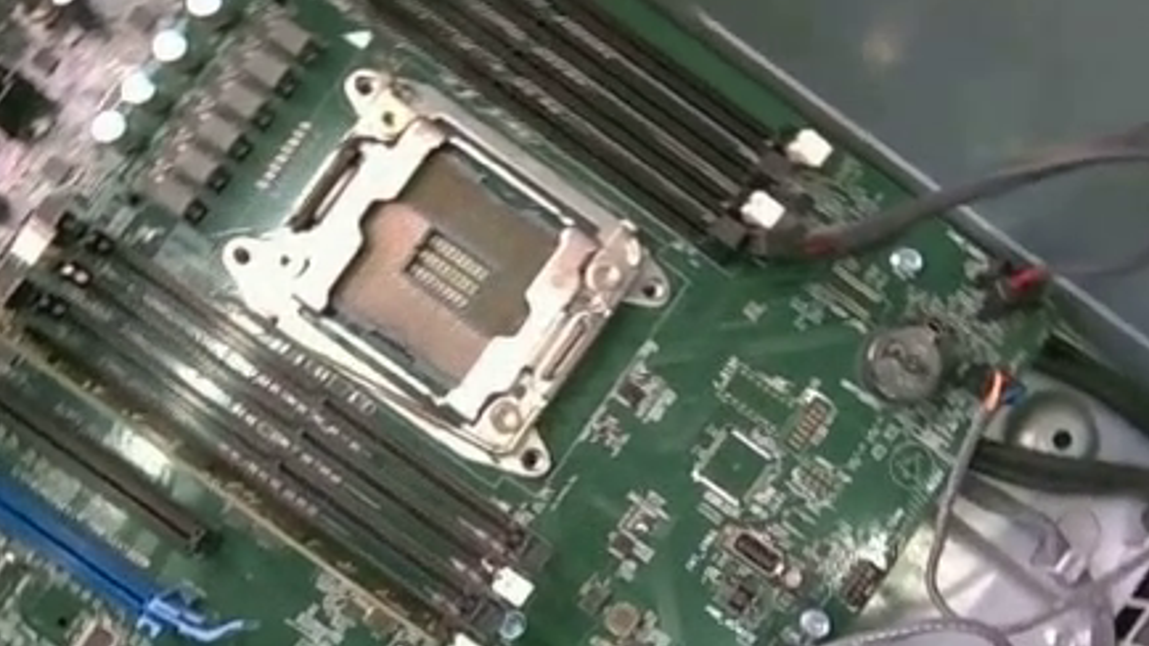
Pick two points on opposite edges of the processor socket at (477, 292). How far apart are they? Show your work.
Physical size ≈ 8.4 cm
Opposite edges: (315, 180), (576, 361)
Apparent size = sqrt((576 - 315)^2 + (361 - 180)^2) = 318 px
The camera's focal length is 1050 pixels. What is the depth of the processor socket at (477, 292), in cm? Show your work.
Depth = focal length * physical size / apparent size = 1050 * 8.4 / 318 = 27.7 cm
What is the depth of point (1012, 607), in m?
0.30
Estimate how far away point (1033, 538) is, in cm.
30.3
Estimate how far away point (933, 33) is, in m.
0.22
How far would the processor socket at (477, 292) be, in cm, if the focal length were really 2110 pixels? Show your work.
Depth = focal length * physical size / apparent size = 2110 * 8.4 / 318 = 55.7 cm
